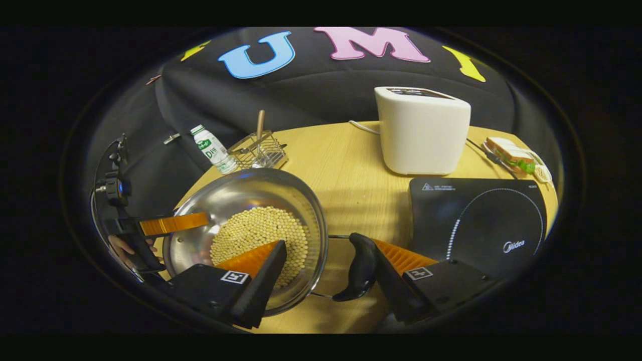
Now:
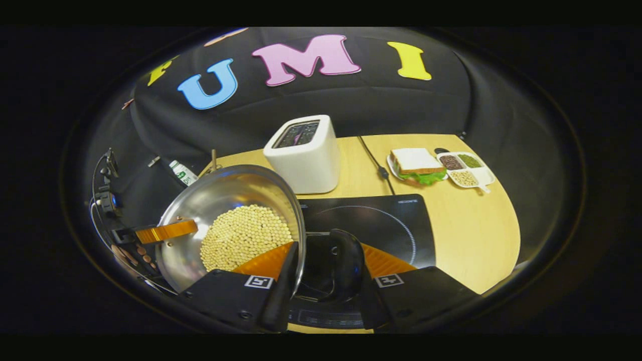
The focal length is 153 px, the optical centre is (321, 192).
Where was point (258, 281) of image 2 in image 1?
on the gripper
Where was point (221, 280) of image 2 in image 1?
on the gripper
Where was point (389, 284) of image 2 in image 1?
on the gripper
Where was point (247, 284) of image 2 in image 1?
on the gripper
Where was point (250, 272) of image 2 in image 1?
on the gripper
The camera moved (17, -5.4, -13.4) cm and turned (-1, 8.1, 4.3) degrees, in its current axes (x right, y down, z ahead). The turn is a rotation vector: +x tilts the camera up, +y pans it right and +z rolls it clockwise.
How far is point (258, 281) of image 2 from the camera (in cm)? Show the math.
Match in image 1: it moves with the camera, so can't triangulate
Estimated depth ≈ 6.4 cm
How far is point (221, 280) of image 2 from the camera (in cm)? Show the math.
Match in image 1: it moves with the camera, so can't triangulate
Estimated depth ≈ 5.5 cm
